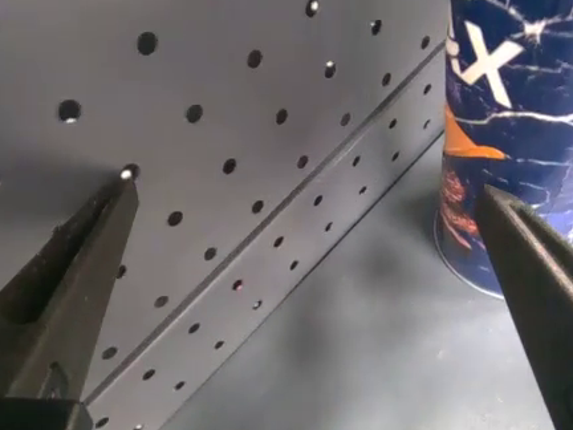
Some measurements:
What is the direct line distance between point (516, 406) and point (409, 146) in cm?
11.8 cm
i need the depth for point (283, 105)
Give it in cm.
14.1 cm
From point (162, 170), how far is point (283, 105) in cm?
4.5 cm
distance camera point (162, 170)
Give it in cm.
12.2 cm
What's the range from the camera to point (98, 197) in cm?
10.8 cm
